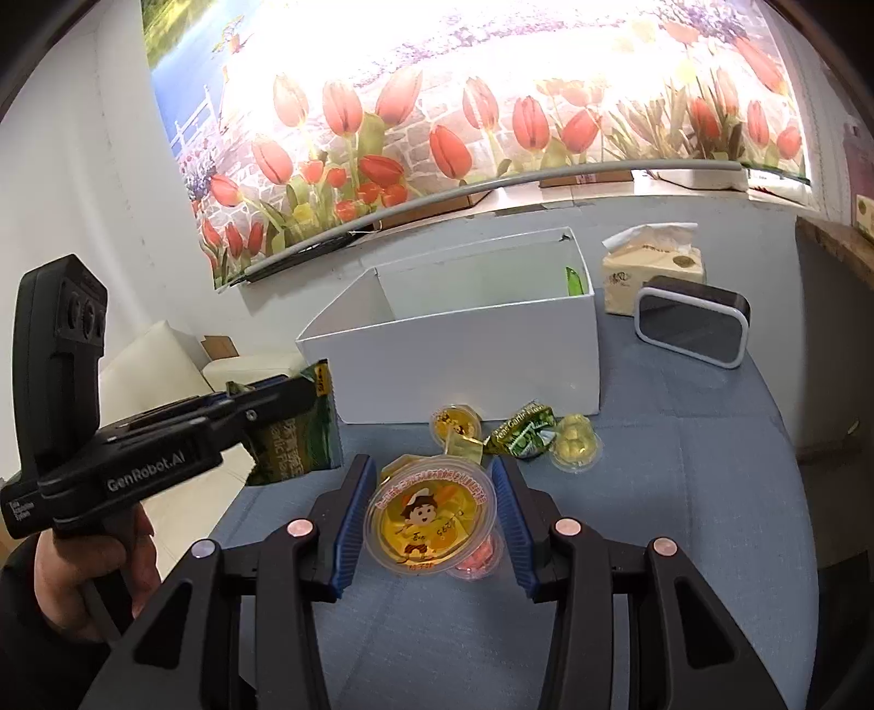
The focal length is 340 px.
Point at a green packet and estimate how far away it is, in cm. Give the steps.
Location: (526, 435)
Edges: (509, 418), (537, 455)
Size in the image = √((537 - 509)² + (455 - 418)²) = 46 px
True size ≈ 3.8 cm
Depth = focal length × true size / size in the image = 340 × 3.8 / 46 = 28.1 cm
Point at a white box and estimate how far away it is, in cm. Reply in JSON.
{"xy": [480, 324], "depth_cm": 25.7}
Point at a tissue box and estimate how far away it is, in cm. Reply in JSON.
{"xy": [629, 267], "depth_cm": 34.1}
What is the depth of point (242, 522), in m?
0.305
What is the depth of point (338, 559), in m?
0.069
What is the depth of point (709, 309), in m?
0.243
